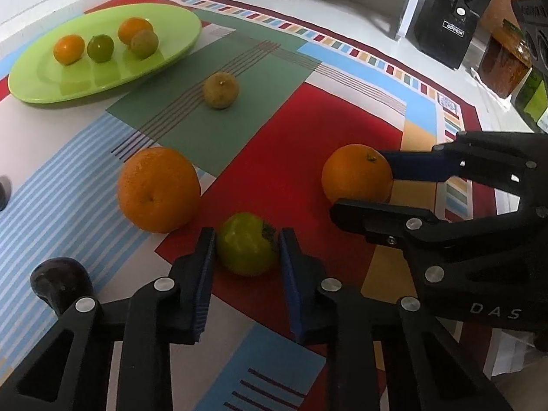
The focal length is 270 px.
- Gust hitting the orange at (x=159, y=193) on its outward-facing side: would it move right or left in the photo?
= right
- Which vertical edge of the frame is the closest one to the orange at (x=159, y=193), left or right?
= left
